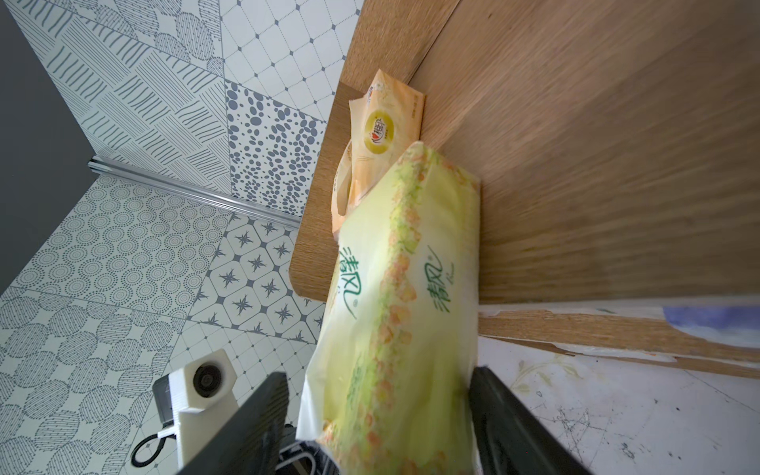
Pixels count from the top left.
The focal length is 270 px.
how far from the yellow-green tissue pack at [384, 398] are the gripper tips right now
Use cm. 1.6cm
How far is it from the fingertips to the pale orange-cream tissue pack at [386, 114] (cm)? 19.2cm
